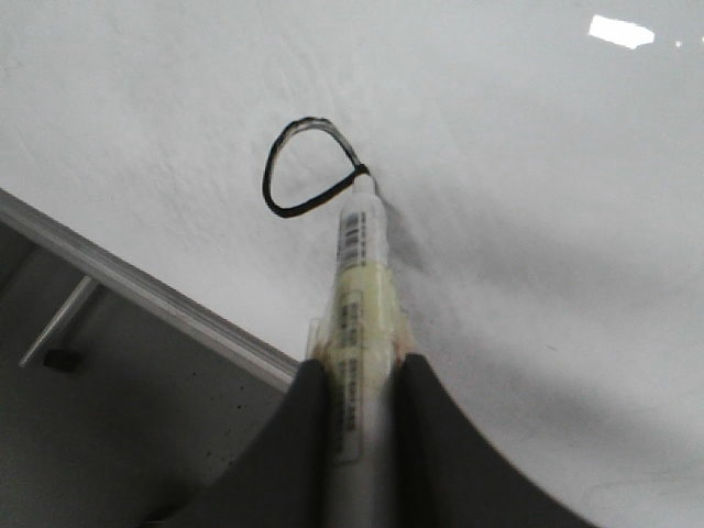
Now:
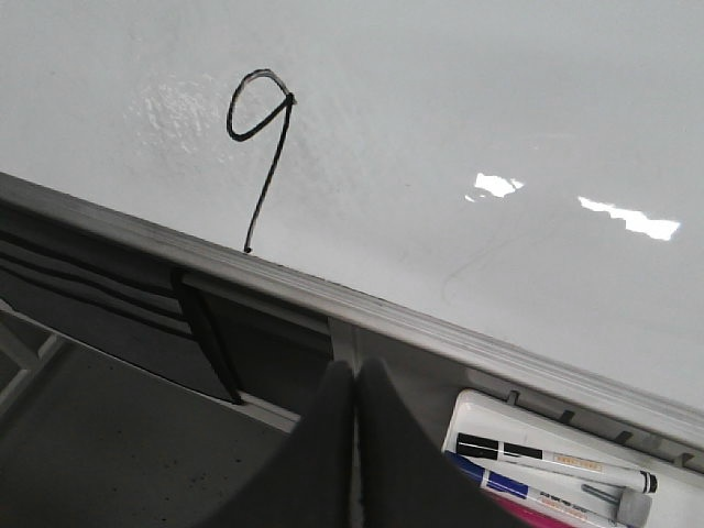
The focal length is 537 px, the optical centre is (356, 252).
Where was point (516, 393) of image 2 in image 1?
hidden
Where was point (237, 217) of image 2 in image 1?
[280, 313]
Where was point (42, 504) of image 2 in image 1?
[130, 383]
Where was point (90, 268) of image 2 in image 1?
hidden
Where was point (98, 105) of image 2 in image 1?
[85, 124]
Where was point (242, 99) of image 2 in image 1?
[285, 157]
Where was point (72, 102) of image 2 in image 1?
[52, 114]
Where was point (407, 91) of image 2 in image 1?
[575, 205]
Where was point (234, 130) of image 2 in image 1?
[274, 200]
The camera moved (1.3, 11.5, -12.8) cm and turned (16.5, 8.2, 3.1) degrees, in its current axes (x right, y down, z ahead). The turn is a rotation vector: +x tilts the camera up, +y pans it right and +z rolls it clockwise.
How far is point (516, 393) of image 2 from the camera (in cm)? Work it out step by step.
Match in image 1: hidden, so can't triangulate
Depth by eye ≈ 40.6 cm
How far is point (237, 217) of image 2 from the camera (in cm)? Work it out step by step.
Match in image 1: (280, 313)
Lens distortion: small
Without the rotation = (280, 313) rotated by (-16.5, -8.2, -3.1) degrees = (198, 492)
Disparity in y = 492 - 217 = 275 px
Pixels from centre = 492 - 252 = 240 px
Depth = (focal length × move down - pixels from centre × move ahead) / disparity = (537 × 11.5 - 240 × (-12.8)) / 275 = (6175.5 - (-3072)) / 275 = 9247.5 / 275 = 33.6 cm
